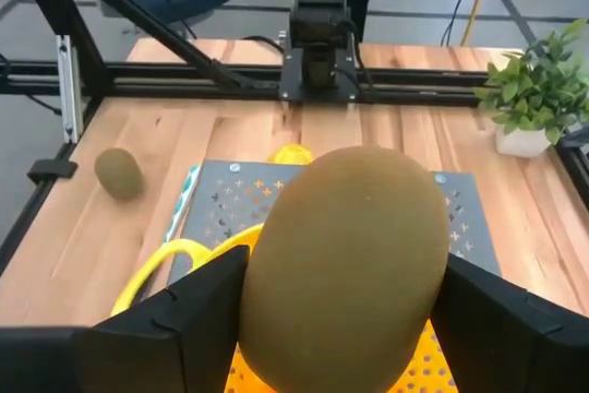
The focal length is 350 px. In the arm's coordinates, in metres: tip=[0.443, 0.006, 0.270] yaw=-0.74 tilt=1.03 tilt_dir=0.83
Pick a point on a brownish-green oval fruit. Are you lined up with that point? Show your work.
Brownish-green oval fruit: pixel (348, 263)
Where the gripper would land if lowered straight down: (342, 259)
Offset right in the picture ≈ -0.001 m
Offset up in the picture ≈ -0.016 m
Picture right, in the arm's axes = (cos(yaw), sin(yaw)) = (cos(-0.74), sin(-0.74)) = (0.738, -0.674)
Picture up, in the arm's axes = (-sin(yaw), cos(yaw)) = (0.674, 0.738)
Move = offset right × picture right + offset up × picture up = -0.001 × (0.738, -0.674) + (-0.016) × (0.674, 0.738) = (-0.012, -0.011) m
Goal = tip + move = (0.443, 0.006) + (-0.012, -0.011) = (0.431, -0.005) m
Distance to move = √((-0.012)² + (-0.011)²) = 0.016 m
Lined up (within 0.02 m)? 0.016 < 0.02, so yes
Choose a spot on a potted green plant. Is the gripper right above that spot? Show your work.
Potted green plant: pixel (535, 96)
Where the gripper would land if lowered straight down: (342, 259)
Offset right in the picture ≈ 0.268 m
Offset up in the picture ≈ 0.313 m
Picture right, in the arm's axes = (cos(yaw), sin(yaw)) = (cos(-0.74), sin(-0.74)) = (0.738, -0.674)
Picture up, in the arm's axes = (-sin(yaw), cos(yaw)) = (0.674, 0.738)
Move = offset right × picture right + offset up × picture up = 0.268 × (0.738, -0.674) + 0.313 × (0.674, 0.738) = (0.409, 0.050) m
Goal = tip + move = (0.443, 0.006) + (0.409, 0.050) = (0.852, 0.056) m
Distance to move = √(0.409² + 0.050²) = 0.412 m
Lined up (within 0.02 m)? 0.412 ≥ 0.02, so no
